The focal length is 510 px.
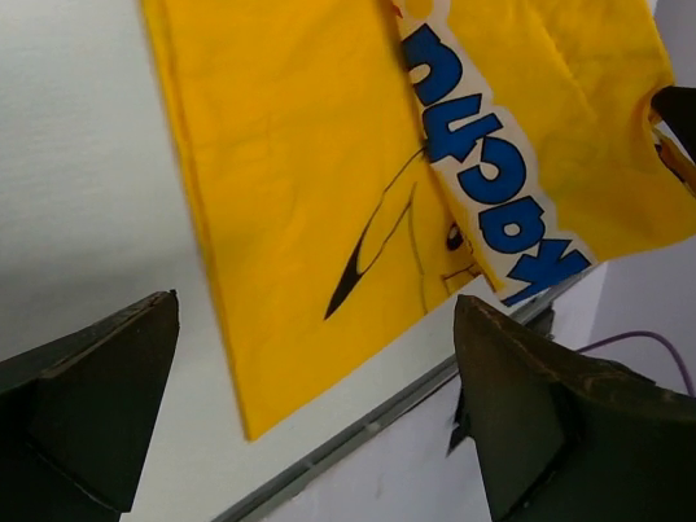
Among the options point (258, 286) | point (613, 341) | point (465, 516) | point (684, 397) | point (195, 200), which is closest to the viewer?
point (684, 397)

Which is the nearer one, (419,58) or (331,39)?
(331,39)

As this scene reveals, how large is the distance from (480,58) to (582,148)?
89 millimetres

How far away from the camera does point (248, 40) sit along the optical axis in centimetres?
23.1

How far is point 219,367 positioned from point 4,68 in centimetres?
18.2

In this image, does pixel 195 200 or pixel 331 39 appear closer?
pixel 195 200

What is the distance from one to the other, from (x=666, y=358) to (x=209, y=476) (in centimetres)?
72.3

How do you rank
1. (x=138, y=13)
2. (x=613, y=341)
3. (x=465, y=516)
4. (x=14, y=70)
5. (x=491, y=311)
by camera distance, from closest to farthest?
(x=491, y=311) < (x=14, y=70) < (x=138, y=13) < (x=465, y=516) < (x=613, y=341)

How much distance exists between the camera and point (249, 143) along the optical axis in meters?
0.25

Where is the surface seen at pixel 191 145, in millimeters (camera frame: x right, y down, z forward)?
(-72, -53, 229)

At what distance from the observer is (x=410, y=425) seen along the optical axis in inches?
18.91

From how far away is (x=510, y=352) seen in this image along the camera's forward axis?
0.10m

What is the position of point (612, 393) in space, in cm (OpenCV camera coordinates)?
(3.9, 2.0, 7.7)

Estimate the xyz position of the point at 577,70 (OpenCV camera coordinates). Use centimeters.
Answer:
(13.0, -10.8, 28.8)

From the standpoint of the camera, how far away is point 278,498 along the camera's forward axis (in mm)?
374

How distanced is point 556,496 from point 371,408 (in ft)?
1.17

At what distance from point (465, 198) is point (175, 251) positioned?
210mm

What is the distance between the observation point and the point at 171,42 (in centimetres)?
20.6

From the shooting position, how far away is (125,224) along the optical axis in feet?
0.72

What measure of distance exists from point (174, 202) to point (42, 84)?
73mm

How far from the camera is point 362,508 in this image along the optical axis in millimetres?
468

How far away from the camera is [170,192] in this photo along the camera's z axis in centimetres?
23.1

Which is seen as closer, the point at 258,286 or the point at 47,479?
the point at 47,479
